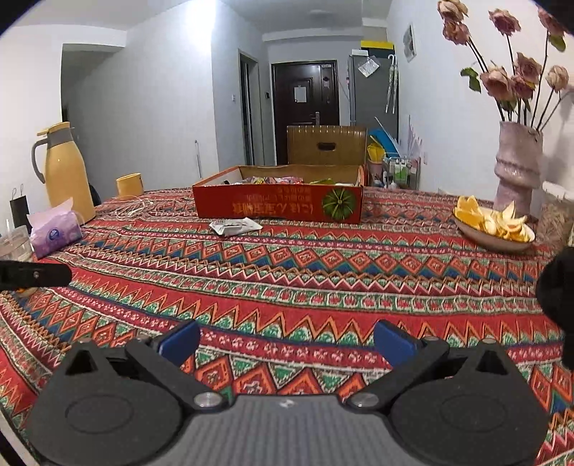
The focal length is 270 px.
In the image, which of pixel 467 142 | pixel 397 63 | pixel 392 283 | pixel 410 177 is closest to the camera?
pixel 392 283

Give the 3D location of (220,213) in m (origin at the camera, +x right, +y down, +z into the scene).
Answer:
(-0.134, -0.091, 0.512)

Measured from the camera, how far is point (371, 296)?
0.907 ft

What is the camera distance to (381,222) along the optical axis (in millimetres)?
466

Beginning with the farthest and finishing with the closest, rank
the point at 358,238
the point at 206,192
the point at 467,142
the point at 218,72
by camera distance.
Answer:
the point at 218,72 → the point at 467,142 → the point at 206,192 → the point at 358,238

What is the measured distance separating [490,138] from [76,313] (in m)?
1.274

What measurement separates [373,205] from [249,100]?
3807 mm

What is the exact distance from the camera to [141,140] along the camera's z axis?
278.7 cm

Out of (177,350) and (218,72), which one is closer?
(177,350)

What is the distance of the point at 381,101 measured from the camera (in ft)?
8.195

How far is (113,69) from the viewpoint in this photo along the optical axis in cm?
234.0

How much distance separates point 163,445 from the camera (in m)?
0.038

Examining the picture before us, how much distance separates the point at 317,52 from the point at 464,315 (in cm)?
502.5

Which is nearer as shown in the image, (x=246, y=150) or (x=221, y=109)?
(x=221, y=109)

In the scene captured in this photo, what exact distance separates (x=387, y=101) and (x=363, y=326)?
10.099 ft

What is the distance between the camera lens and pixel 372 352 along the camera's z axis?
0.209 meters

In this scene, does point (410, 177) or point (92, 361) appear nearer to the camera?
point (92, 361)

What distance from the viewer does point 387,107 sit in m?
2.507

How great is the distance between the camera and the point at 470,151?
0.925 m

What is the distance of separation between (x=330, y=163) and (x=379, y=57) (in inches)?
89.72

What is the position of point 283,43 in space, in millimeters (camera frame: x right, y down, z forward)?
(-79, -3859, 3623)

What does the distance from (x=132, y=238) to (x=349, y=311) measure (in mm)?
429

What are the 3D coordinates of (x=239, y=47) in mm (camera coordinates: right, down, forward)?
(-671, -2905, 2765)
